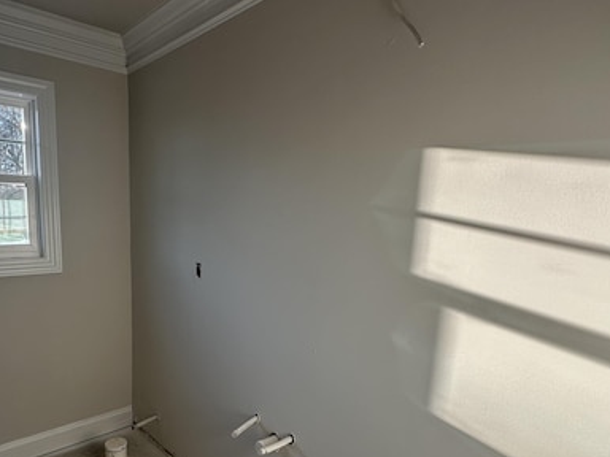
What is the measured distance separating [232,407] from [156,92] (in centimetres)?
176

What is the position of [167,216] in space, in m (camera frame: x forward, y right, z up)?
(2.17, -0.79, 0.06)

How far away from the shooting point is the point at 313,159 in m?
1.55

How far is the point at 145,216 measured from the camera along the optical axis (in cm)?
232

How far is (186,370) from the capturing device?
2.07m

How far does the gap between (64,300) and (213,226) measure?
43.6 inches

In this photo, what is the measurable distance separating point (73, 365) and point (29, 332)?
356 mm

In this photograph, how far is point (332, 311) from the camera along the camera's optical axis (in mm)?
1486

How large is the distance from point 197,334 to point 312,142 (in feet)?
3.78

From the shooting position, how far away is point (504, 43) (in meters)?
1.18

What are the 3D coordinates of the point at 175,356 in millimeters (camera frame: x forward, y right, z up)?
(2146, -764, -750)

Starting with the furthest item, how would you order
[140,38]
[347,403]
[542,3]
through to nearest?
1. [140,38]
2. [347,403]
3. [542,3]

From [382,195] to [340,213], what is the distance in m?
0.16

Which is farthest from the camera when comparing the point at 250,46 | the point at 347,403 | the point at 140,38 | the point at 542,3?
the point at 140,38

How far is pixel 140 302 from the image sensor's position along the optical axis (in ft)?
7.83

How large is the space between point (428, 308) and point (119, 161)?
6.58 ft

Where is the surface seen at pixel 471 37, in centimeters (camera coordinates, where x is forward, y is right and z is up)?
(123, 41, 49)

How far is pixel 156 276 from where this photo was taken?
7.44 ft

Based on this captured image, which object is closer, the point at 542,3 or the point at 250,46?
the point at 542,3

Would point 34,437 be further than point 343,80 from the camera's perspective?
Yes

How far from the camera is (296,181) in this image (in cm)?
160

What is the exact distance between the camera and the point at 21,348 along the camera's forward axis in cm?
194

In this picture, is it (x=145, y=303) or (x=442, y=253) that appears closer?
(x=442, y=253)
